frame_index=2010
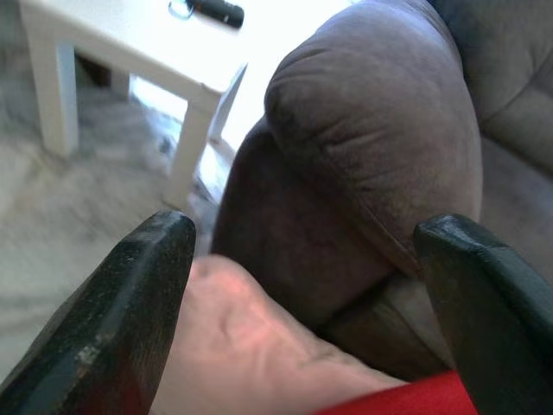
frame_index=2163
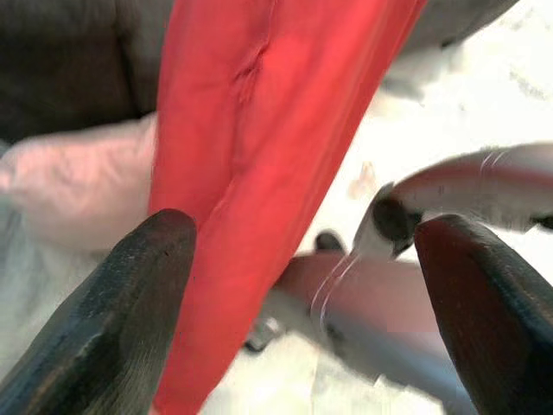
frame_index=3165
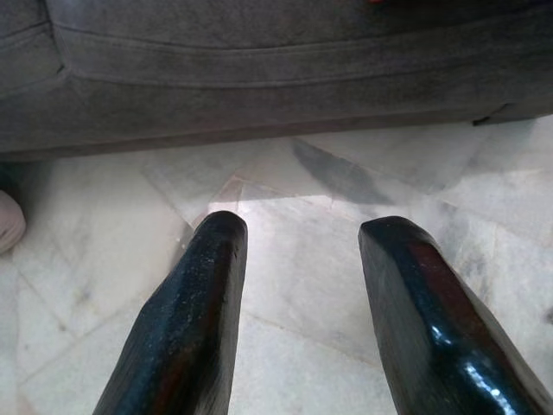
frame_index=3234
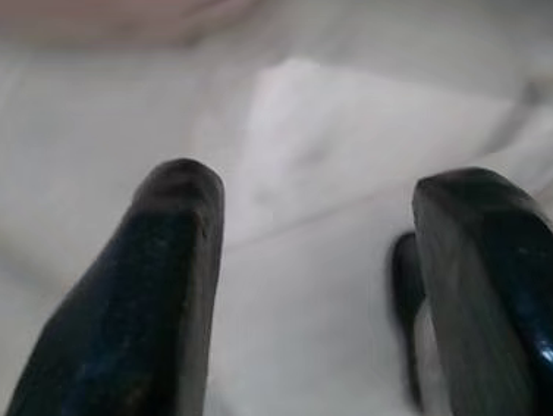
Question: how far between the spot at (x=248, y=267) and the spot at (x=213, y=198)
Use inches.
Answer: 22.4

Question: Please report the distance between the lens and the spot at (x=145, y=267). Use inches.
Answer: 2.6

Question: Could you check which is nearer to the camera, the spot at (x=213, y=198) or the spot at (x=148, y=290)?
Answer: spot at (x=148, y=290)

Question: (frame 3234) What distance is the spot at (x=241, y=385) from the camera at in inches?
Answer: 26.0

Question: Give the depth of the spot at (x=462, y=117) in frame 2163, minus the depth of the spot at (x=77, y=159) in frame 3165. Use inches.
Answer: 11.9

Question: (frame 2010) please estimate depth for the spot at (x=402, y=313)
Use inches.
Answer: 15.8

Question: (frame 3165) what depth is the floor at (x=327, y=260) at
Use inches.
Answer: 26.0

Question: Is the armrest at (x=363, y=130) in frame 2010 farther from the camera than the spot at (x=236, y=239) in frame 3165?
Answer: Yes.

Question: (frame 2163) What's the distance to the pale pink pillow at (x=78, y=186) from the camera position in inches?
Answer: 19.2

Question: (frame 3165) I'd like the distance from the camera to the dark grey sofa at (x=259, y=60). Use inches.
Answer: 11.9

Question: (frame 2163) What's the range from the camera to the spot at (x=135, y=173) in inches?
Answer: 20.8

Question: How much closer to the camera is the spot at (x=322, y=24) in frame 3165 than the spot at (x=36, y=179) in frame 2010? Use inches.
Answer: 18.2

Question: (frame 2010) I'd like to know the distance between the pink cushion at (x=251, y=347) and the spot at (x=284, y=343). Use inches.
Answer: 1.6

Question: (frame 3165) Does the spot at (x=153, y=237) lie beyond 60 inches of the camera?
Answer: No.

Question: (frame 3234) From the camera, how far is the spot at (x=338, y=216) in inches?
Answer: 25.3

